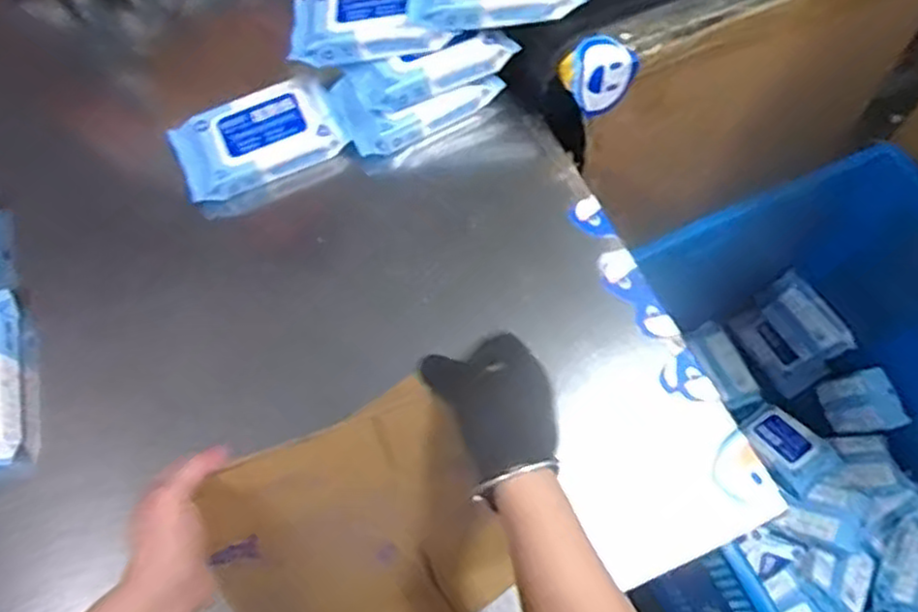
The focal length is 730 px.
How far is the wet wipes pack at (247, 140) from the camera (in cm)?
82.9
